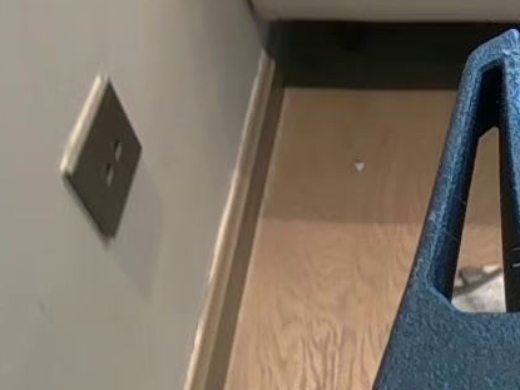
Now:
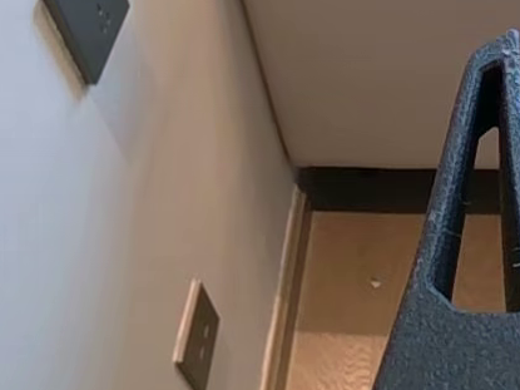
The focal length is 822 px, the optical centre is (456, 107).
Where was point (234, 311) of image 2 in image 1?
[169, 153]
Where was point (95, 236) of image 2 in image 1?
out of view
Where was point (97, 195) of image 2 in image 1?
out of view
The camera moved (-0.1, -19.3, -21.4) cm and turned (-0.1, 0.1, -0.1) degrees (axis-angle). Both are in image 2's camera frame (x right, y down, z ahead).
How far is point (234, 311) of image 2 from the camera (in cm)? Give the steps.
Match in image 1: (169, 153)
Lens distortion: small
Corrected for the turn = (169, 153) rotated by (0.1, -0.1, 0.1) degrees = (167, 151)
Parallax in y = 151 - 311 = -160 px
Pixels from centre = 151 - 107 = 44 px
Depth = (focal length * move down - pixels from centre * move ahead) / parallax = (822 * (-19.3) - 44 * (-21.4)) / (-160) = (-15864.6 - (-941.6)) / (-160) = -14923 / (-160) = 93.3 cm
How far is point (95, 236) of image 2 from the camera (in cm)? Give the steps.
Match in image 1: out of view, so can't triangulate
Estimated depth ~ 58.1 cm
